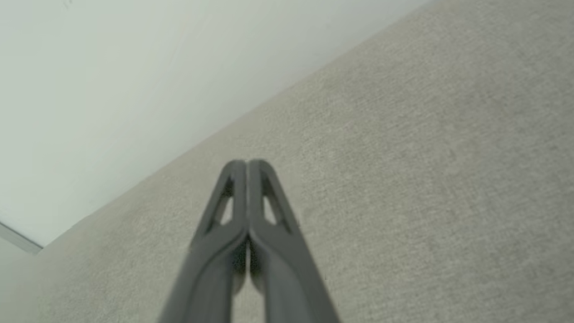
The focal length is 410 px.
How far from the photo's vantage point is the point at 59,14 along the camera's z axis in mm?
621

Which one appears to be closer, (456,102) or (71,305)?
(456,102)

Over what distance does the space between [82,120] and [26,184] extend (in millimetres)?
283

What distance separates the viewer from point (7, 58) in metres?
0.674

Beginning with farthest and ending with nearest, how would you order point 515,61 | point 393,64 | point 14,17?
point 14,17, point 393,64, point 515,61

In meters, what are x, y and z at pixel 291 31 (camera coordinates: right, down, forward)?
(0.006, -0.207, 0.640)

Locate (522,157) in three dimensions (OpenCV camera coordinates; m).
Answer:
(0.128, -0.003, 0.233)

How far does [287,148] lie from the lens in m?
0.378

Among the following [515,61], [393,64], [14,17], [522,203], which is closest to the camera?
[522,203]

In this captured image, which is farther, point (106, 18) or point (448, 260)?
point (106, 18)

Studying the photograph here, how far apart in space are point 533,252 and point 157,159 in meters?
0.736

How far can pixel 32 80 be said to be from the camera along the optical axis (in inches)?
27.73

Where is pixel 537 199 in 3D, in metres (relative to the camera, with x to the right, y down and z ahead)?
(0.124, 0.019, 0.214)

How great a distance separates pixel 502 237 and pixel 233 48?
539mm

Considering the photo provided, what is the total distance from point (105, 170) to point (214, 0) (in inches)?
18.38

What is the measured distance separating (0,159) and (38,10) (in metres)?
0.413

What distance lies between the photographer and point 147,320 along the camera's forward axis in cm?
32.9

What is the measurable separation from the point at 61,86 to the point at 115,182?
9.94 inches

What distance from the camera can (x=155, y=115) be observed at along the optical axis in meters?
0.753

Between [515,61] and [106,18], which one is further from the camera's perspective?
[106,18]

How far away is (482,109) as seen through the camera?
0.271 m

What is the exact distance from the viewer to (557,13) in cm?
29.1

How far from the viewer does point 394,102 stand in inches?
12.99
